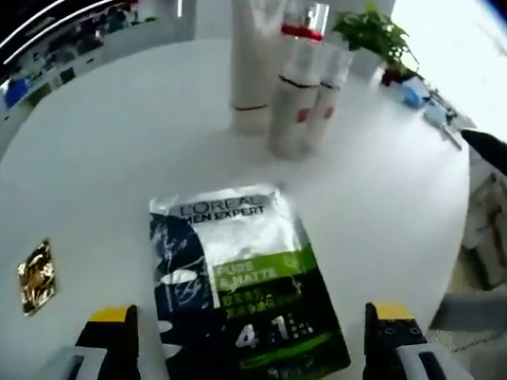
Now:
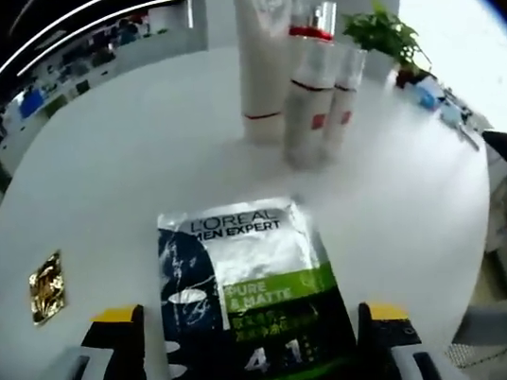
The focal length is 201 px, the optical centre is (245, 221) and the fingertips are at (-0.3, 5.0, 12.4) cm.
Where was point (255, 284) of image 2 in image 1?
[243, 264]
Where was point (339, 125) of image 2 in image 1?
[322, 119]
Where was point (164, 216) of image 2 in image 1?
[155, 201]
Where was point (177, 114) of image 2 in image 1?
[165, 104]
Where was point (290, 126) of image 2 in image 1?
[276, 118]
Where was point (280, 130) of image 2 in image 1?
[266, 122]
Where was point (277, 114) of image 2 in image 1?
[264, 107]
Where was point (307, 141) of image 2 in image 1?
[291, 133]
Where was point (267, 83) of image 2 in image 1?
[257, 78]
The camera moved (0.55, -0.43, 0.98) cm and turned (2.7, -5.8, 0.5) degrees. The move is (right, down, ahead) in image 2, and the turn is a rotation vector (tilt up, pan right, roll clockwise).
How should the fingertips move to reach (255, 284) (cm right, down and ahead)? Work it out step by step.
Same point in image 1: (243, 264)
Lens distortion: too large to triangulate
Depth ~ 12.2 cm
Right of the camera ~ 0.6 cm
Down from the camera ~ 4.0 cm
From the fingertips = (right, down, depth) - fingertips = (0.6, 4.0, 12.2) - (-0.3, 5.0, 12.4) = (0.9, -1.0, -0.2) cm
Between the fingers? maybe
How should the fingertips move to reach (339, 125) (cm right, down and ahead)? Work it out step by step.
Same point in image 1: (322, 119)
Lens distortion: too large to triangulate
Depth ~ 15.6 cm
Right of the camera ~ 8.6 cm
Down from the camera ~ -8.9 cm
From the fingertips = (right, down, depth) - fingertips = (8.6, -8.9, 15.6) - (-0.3, 5.0, 12.4) = (8.9, -13.9, 3.2) cm
Between the fingers? no
